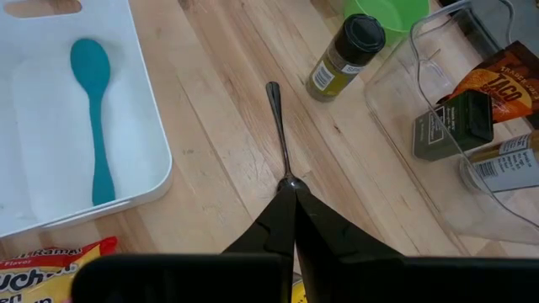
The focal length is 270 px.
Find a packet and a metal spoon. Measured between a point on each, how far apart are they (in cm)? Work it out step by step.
Packet: at (504, 77), depth ≈ 30.1 cm
Metal spoon: at (290, 181), depth ≈ 29.9 cm
Gap across the image ≈ 26.4 cm
Depth gap = 30.1 - 29.9 = 0.2 cm
Distance = √(gap across the image² + depth gap²) = √(26.4² + 0.2²) = 26.4 cm
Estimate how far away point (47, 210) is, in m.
0.246
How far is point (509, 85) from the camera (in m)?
0.301
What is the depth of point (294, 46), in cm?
36.4
